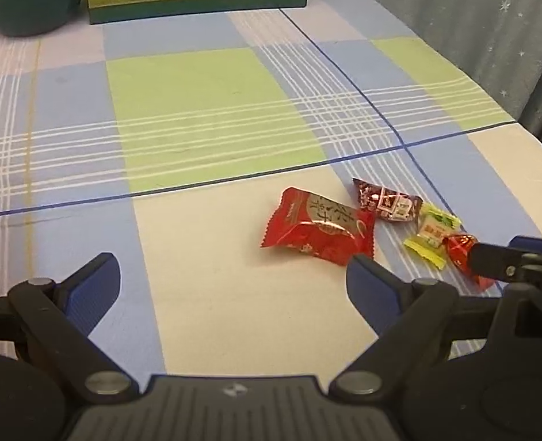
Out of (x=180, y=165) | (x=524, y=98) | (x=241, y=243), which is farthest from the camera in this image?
(x=524, y=98)

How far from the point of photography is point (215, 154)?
313mm

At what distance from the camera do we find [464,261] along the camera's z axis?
0.868ft

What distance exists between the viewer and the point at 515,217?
1.026 ft

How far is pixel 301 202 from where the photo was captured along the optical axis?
26.2cm

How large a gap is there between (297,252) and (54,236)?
154 mm

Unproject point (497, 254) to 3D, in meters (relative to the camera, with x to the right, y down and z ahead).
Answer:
(0.126, 0.022, 0.216)

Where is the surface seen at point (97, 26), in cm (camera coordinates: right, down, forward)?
(-19.3, -21.3, 41.5)

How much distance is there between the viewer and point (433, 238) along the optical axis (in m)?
0.275

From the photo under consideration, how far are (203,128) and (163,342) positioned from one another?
0.575 ft

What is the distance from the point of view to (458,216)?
30.7cm

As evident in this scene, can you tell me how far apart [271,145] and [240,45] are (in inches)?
6.17

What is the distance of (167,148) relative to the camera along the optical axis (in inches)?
12.21

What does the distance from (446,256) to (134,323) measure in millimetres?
203

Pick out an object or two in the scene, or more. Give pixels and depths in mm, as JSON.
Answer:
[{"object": "large red packet", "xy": [317, 226], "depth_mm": 250}, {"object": "yellow-green candy", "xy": [432, 232], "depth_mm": 279}, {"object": "dark red candy", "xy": [386, 199], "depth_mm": 288}]

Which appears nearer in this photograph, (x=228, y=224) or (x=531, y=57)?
(x=228, y=224)

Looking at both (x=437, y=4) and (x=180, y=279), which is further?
(x=437, y=4)

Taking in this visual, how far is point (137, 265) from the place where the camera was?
246 mm
